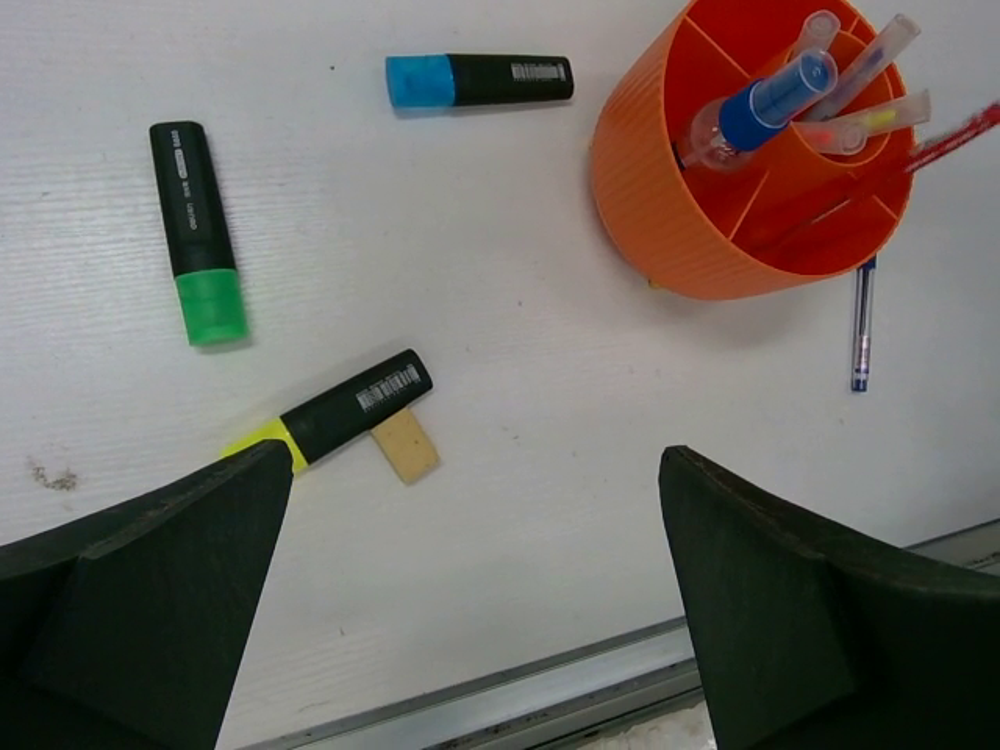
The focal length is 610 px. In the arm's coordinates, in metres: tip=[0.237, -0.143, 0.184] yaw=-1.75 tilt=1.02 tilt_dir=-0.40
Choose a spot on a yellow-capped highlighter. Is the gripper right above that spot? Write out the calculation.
Yellow-capped highlighter: pixel (336, 410)
Where the gripper would land: (377, 449)
Error right in the image ≈ -0.021 m
Error up in the image ≈ 0.020 m
Image right, in the arm's axes = (cos(yaw), sin(yaw)) = (cos(-1.75), sin(-1.75)) = (-0.178, -0.984)
Image up, in the arm's axes = (-sin(yaw), cos(yaw)) = (0.984, -0.178)
Move = error right × image right + error up × image up = -0.021 × (-0.178, -0.984) + 0.020 × (0.984, -0.178) = (0.023, 0.017) m
Target = tip + move = (0.237, -0.143) + (0.023, 0.017) = (0.260, -0.126) m
Length of the move = √(0.023² + 0.017²) = 0.029 m
Lined up (within 0.02 m)? 0.029 ≥ 0.02, so no
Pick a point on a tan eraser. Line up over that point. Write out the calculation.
Tan eraser: pixel (407, 446)
Where the gripper would land: (377, 449)
Error right in the image ≈ 0.014 m
Error up in the image ≈ 0.002 m
Image right, in the arm's axes = (cos(yaw), sin(yaw)) = (cos(-1.75), sin(-1.75)) = (-0.178, -0.984)
Image up, in the arm's axes = (-sin(yaw), cos(yaw)) = (0.984, -0.178)
Move = error right × image right + error up × image up = 0.014 × (-0.178, -0.984) + 0.002 × (0.984, -0.178) = (-0.001, -0.014) m
Target = tip + move = (0.237, -0.143) + (-0.001, -0.014) = (0.236, -0.157) m
Length of the move = √((-0.001)² + (-0.014)²) = 0.014 m
Lined up to begin with (within 0.02 m)? 0.014 < 0.02, so yes
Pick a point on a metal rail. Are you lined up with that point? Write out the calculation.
Metal rail: pixel (516, 696)
Where the gripper would land: (377, 449)
Error right in the image ≈ 0.078 m
Error up in the image ≈ -0.133 m
Image right, in the arm's axes = (cos(yaw), sin(yaw)) = (cos(-1.75), sin(-1.75)) = (-0.178, -0.984)
Image up, in the arm's axes = (-sin(yaw), cos(yaw)) = (0.984, -0.178)
Move = error right × image right + error up × image up = 0.078 × (-0.178, -0.984) + (-0.133) × (0.984, -0.178) = (-0.145, -0.053) m
Target = tip + move = (0.237, -0.143) + (-0.145, -0.053) = (0.092, -0.196) m
Length of the move = √((-0.145)² + (-0.053)²) = 0.154 m
Lined up (within 0.02 m)? 0.154 ≥ 0.02, so no
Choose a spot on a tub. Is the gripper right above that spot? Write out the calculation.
Tub: pixel (735, 188)
Where the gripper would land: (377, 449)
Error right in the image ≈ 0.148 m
Error up in the image ≈ 0.120 m
Image right, in the arm's axes = (cos(yaw), sin(yaw)) = (cos(-1.75), sin(-1.75)) = (-0.178, -0.984)
Image up, in the arm's axes = (-sin(yaw), cos(yaw)) = (0.984, -0.178)
Move = error right × image right + error up × image up = 0.148 × (-0.178, -0.984) + 0.120 × (0.984, -0.178) = (0.092, -0.167) m
Target = tip + move = (0.237, -0.143) + (0.092, -0.167) = (0.329, -0.310) m
Length of the move = √(0.092² + (-0.167)²) = 0.191 m
Lined up (within 0.02 m)? 0.191 ≥ 0.02, so no
